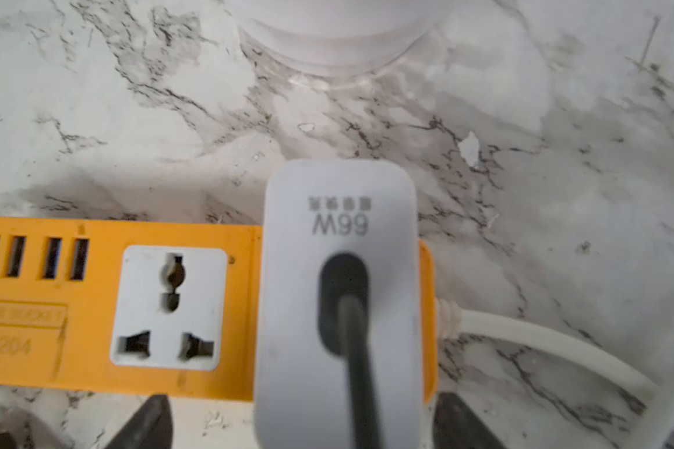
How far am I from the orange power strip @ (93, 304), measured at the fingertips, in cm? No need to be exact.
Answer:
7
